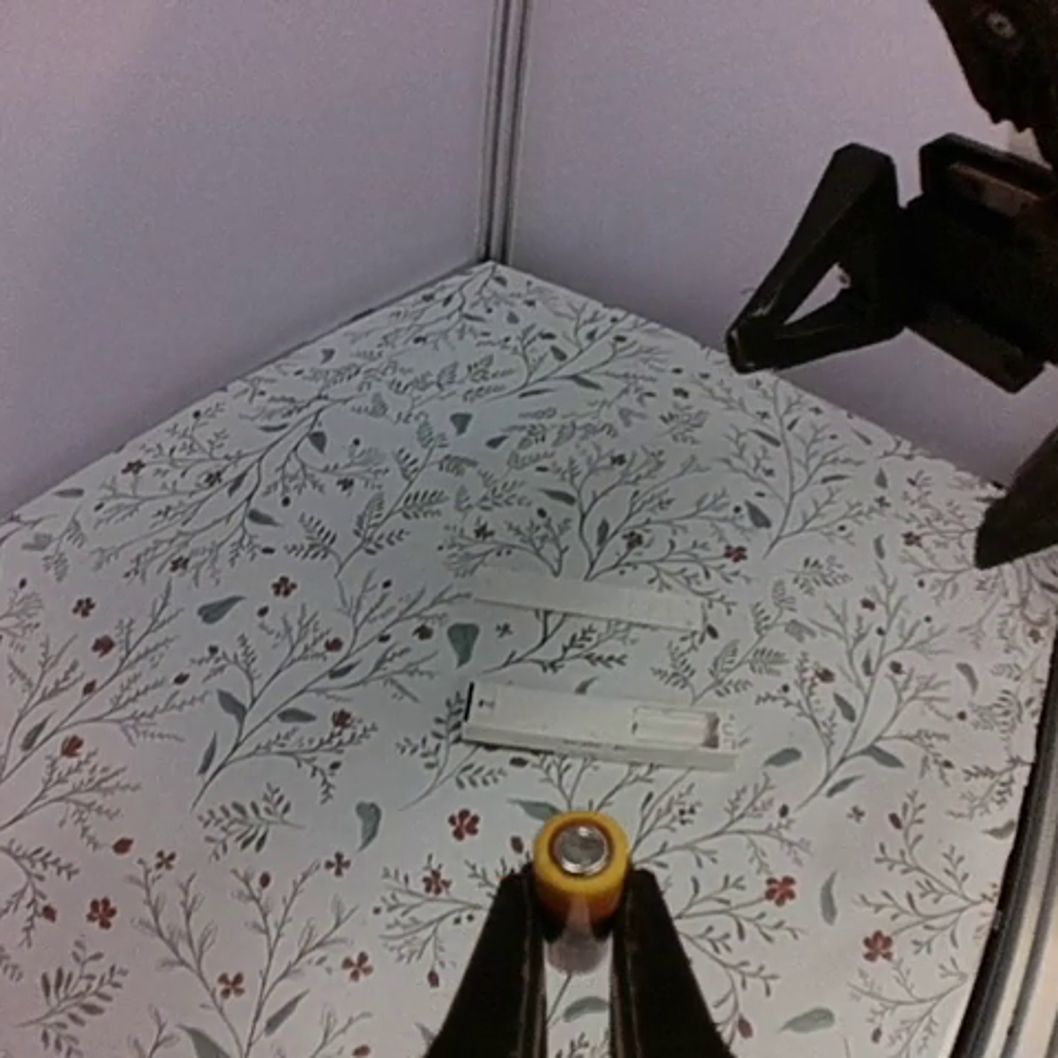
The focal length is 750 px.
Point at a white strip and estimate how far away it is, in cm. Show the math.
Pixel: (499, 585)
Edges: (472, 583), (701, 615)
Size in the image = √((701 - 472)² + (615 - 583)²) = 231 px
Physical size ≈ 15.1 cm
Depth = focal length × physical size / size in the image = 750 × 15.1 / 231 = 49.0 cm
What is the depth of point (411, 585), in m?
0.479
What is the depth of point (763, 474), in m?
0.609
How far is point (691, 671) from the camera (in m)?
0.453
